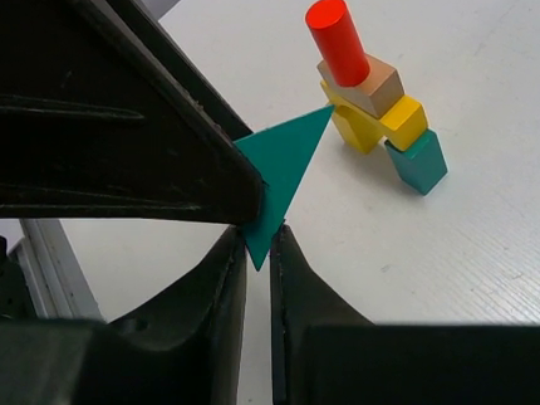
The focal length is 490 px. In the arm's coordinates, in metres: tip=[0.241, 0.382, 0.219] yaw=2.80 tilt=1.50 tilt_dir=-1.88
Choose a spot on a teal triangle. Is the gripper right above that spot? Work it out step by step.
Teal triangle: pixel (284, 166)
Spot straight below the gripper: (260, 236)
Gap right in the picture ≈ 0.017 m
Gap up in the picture ≈ 0.007 m
Picture right, in the arm's axes = (cos(yaw), sin(yaw)) = (cos(2.80), sin(2.80)) = (-0.942, 0.335)
Picture up, in the arm's axes = (-sin(yaw), cos(yaw)) = (-0.335, -0.942)
Move = gap right * picture right + gap up * picture up = 0.017 * (-0.942, 0.335) + 0.007 * (-0.335, -0.942) = (-0.018, -0.001) m
Goal = tip + move = (0.241, 0.382) + (-0.018, -0.001) = (0.223, 0.381) m
Distance to move = sqrt((-0.018)^2 + (-0.001)^2) = 0.018 m
Lined up (within 0.02 m)? 0.018 < 0.02, so yes
